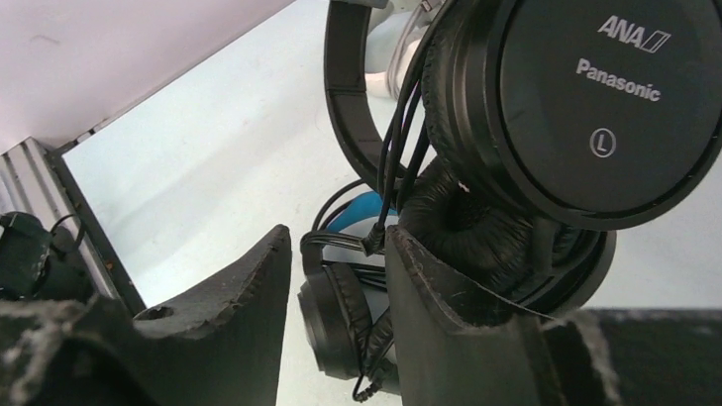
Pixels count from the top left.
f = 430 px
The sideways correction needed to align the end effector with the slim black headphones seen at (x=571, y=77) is 6 cm to the right.
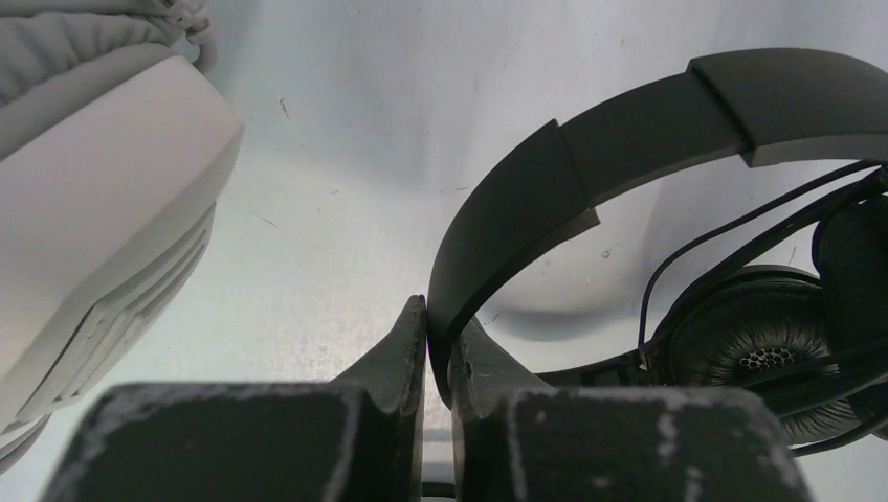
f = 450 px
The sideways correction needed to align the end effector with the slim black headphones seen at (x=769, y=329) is 11 cm to the right.
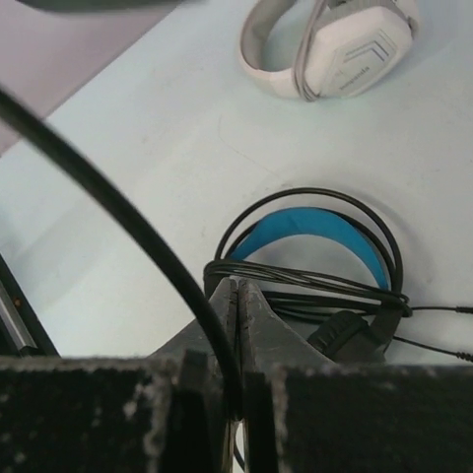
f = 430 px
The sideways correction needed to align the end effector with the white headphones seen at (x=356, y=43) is 12 cm to the right.
